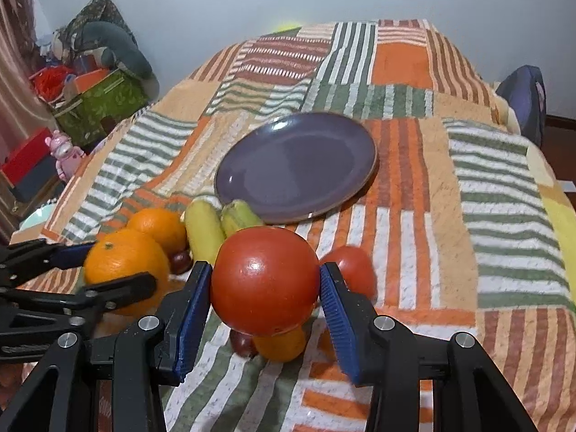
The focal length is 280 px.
Question: Which is nearer to bumping into the bottom border of the picture: the red tomato near [265, 278] or the pink toy?
Answer: The red tomato

Question: Suppose the picture is drawn on a screen starting at its top row. Which shows up first, the red tomato near [265, 278] or the pink toy?
Answer: The pink toy

Question: Knock the red tomato near [265, 278] into the orange near [163, 225]: which way does the orange near [163, 225] go on camera, right or left?
Answer: Left

Question: If an editor dragged the two together until they overlapped, respecting occlusion by depth, which of the pink toy or the red tomato near [265, 278] would get covered?
Answer: The pink toy

Question: Towing the orange near [163, 225] and the pink toy away from the lens together, is the pink toy the trailing one?
Answer: No

Question: If a scanner bar swept this photo starting at its right side, which would it pass over sooner, the pink toy or the red tomato near [265, 278]?
Answer: The red tomato

